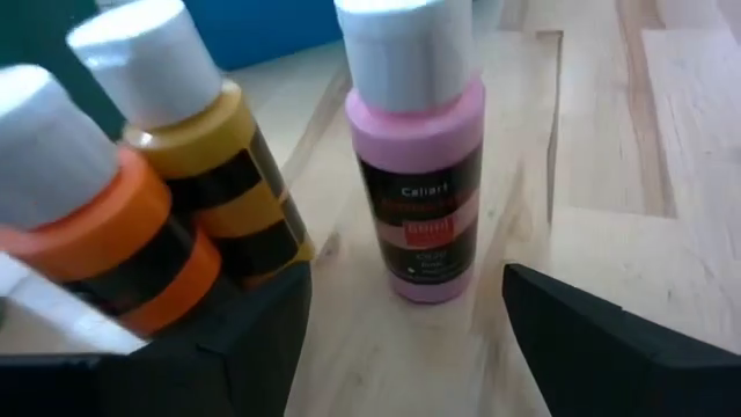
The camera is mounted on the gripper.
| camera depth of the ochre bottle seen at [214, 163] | 0.101 m |
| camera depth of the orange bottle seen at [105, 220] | 0.080 m |
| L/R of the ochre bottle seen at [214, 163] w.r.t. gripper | left |
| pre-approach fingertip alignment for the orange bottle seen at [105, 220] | 0.067 m to the left and 0.026 m up |
